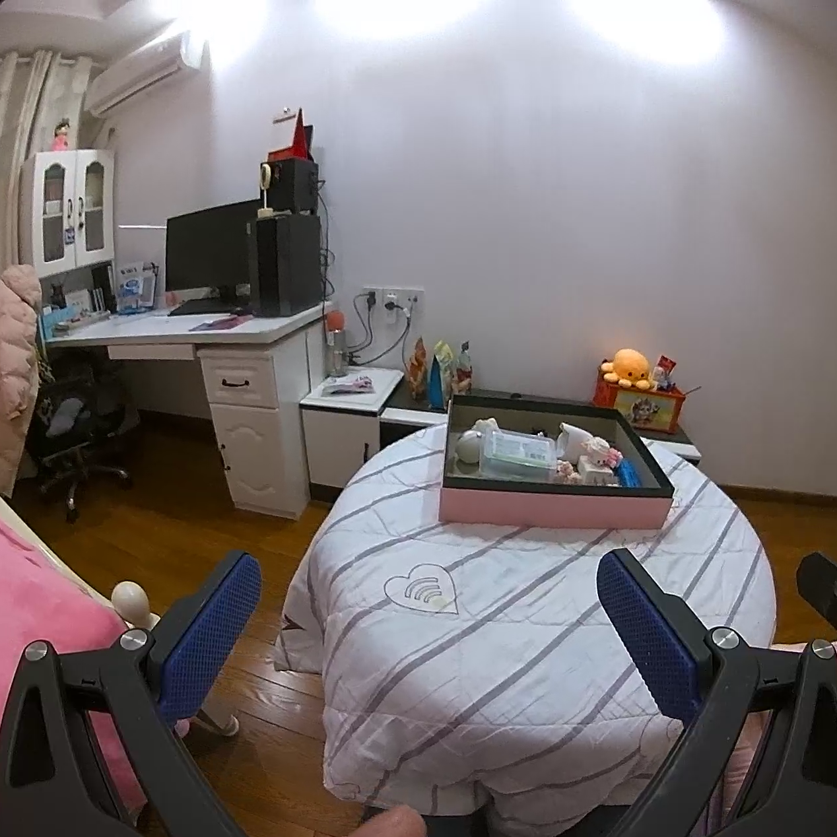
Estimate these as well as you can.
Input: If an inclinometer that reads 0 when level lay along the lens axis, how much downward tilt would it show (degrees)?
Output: around 26°
